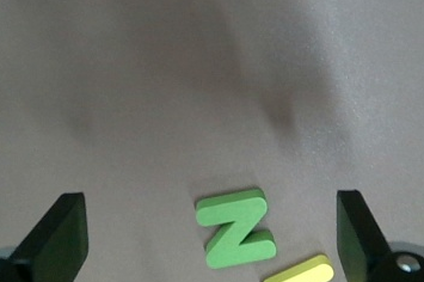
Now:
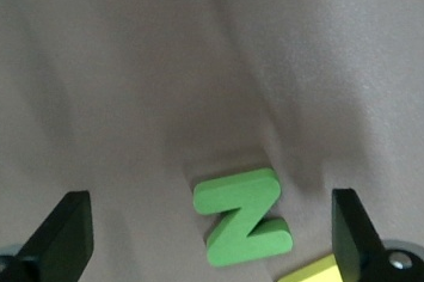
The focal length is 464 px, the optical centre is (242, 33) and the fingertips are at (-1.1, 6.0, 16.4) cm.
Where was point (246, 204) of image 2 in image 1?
[239, 218]
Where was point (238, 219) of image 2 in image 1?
[232, 230]
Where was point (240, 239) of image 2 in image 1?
[233, 246]
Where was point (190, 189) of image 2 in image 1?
[193, 205]
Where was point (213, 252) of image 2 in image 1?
[211, 257]
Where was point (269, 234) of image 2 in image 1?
[257, 243]
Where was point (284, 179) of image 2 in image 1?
[271, 199]
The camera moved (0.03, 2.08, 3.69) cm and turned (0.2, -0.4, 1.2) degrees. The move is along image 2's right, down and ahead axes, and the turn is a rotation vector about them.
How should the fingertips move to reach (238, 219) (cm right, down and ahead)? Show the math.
In image 1: (232, 230)
Lens distortion: small, but the point shifts too little to triangulate reliably
Estimated depth ≈ 16.2 cm
Right of the camera = (x − centre x) × depth / focal length = (238 − 242) × 16.2 / 464 = -0.1 cm
Down from the camera = (y − centre y) × depth / focal length = (219 − 33) × 16.2 / 464 = 6.5 cm
Offset = (right, down, depth) − fingertips = (-0.1, 6.5, 16.2) − (-1.1, 6.0, 16.4) = (1.0, 0.5, -0.2) cm
Would closing now pinch that exact spot? yes
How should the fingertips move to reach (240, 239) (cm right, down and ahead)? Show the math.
In image 1: (233, 246)
Lens distortion: small
Without the rotation = (233, 246) rotated by (-0.2, 0.4, -1.2) degrees = (241, 248)
Disparity in y = 248 − 239 = 9 px, too small to triangulate
Estimated depth ≈ 16.3 cm
Right of the camera = (x − centre x) × depth / focal length = (240 − 242) × 16.3 / 464 = -0.1 cm
Down from the camera = (y − centre y) × depth / focal length = (239 − 33) × 16.3 / 464 = 7.2 cm
Offset = (right, down, depth) − fingertips = (-0.1, 7.2, 16.3) − (-1.1, 6.0, 16.4) = (1.0, 1.2, -0.1) cm
Would closing now pinch that exact spot? maybe
